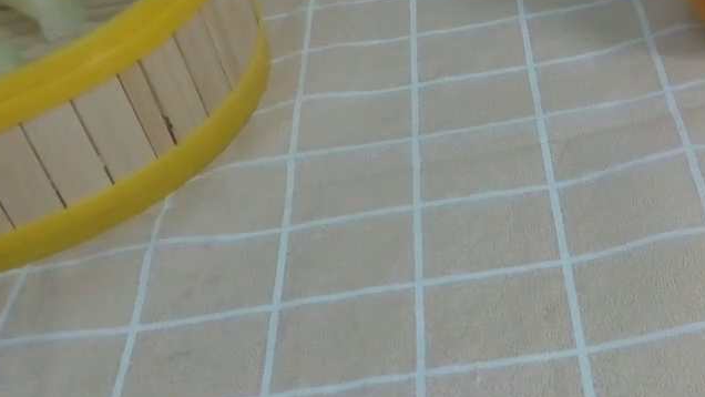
Measured from the camera, the closer of pixel x=664, y=217 and pixel x=278, y=152 is pixel x=664, y=217.
Measured from the camera, the closer of pixel x=300, y=67 and pixel x=364, y=219 is pixel x=364, y=219.
Measured from the camera, the closer of pixel x=287, y=272 and pixel x=544, y=338 is pixel x=544, y=338.
